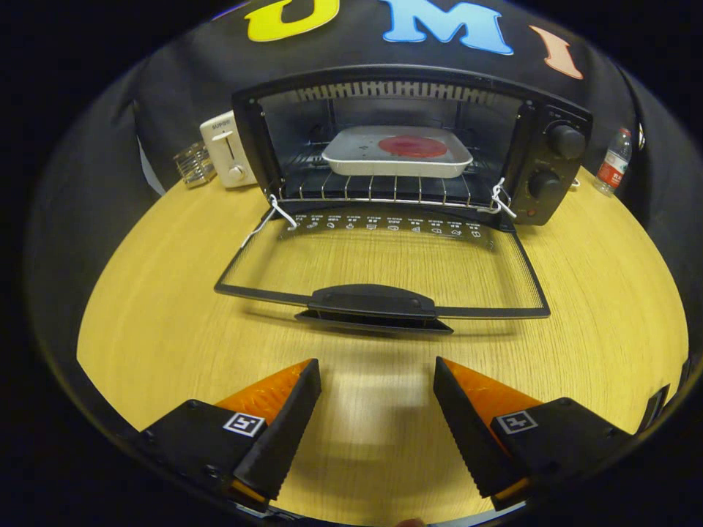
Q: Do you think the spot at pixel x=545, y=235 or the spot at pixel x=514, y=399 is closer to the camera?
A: the spot at pixel x=514, y=399
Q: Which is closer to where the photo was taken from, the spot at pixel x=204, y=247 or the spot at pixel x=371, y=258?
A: the spot at pixel x=371, y=258
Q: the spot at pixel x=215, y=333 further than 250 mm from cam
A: no
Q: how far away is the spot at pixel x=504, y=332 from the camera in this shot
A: approximately 150 mm
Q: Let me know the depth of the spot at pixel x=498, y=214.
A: approximately 206 mm
